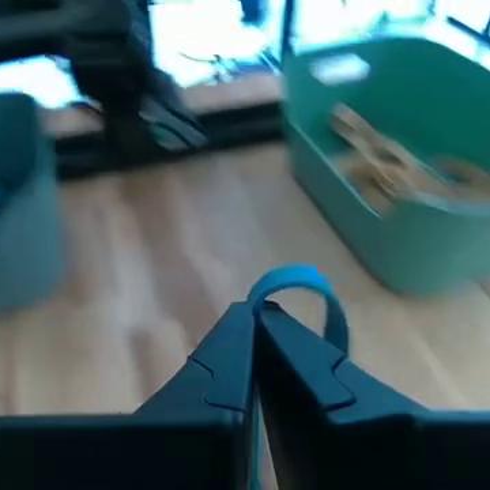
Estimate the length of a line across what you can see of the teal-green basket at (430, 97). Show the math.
True size ≈ 21.7 cm
Edges: (339, 235), (487, 70)
Apparent size = √((487 - 339)² + (235 - 70)²) = 222 px
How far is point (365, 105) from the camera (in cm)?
52.5
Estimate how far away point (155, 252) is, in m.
0.428
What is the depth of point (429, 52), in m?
0.472
